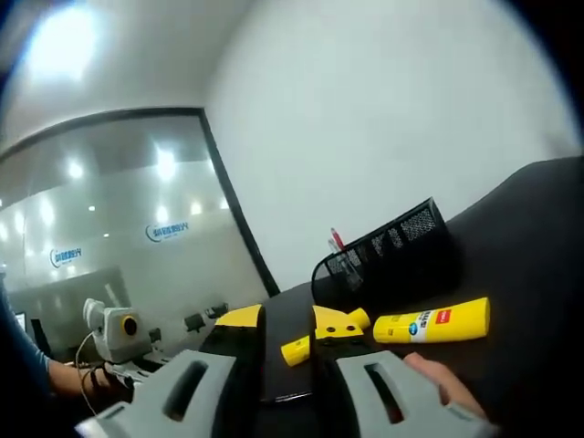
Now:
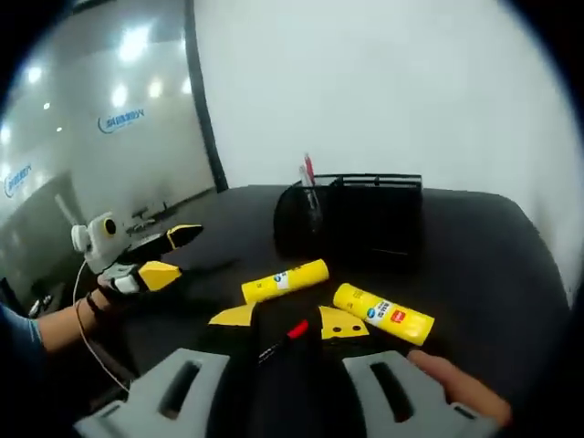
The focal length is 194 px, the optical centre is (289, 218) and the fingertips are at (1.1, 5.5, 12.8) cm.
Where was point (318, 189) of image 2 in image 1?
[347, 250]
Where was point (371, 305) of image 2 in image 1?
[412, 320]
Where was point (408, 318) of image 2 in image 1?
[455, 313]
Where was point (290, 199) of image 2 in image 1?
[324, 270]
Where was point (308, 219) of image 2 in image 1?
[347, 284]
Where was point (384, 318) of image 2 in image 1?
[428, 326]
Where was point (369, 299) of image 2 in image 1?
[408, 317]
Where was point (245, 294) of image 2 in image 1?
[284, 354]
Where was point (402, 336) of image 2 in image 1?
[454, 337]
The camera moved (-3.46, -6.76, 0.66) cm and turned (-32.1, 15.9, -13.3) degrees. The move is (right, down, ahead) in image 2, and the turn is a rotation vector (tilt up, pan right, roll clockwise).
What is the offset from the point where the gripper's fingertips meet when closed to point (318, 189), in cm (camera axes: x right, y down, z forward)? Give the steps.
Match in image 1: (347, 250)
Lens distortion: too large to triangulate
Depth by eye ≈ 32.9 cm
Right of the camera ≈ 5.1 cm
Down from the camera ≈ -5.0 cm
From the fingertips = (right, down, depth) − fingertips = (5.1, -5.0, 32.9) − (1.1, 5.5, 12.8) = (4.0, -10.5, 20.1) cm
Would closing now pinch that exact spot? no
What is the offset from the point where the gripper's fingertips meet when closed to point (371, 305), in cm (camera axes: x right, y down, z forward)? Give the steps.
Match in image 1: (412, 320)
Lens distortion: too large to triangulate
Depth by eye ≈ 16.6 cm
Right of the camera ≈ 8.2 cm
Down from the camera ≈ 8.6 cm
From the fingertips = (right, down, depth) − fingertips = (8.2, 8.6, 16.6) − (1.1, 5.5, 12.8) = (7.1, 3.1, 3.8) cm
Would closing now pinch that exact spot? no
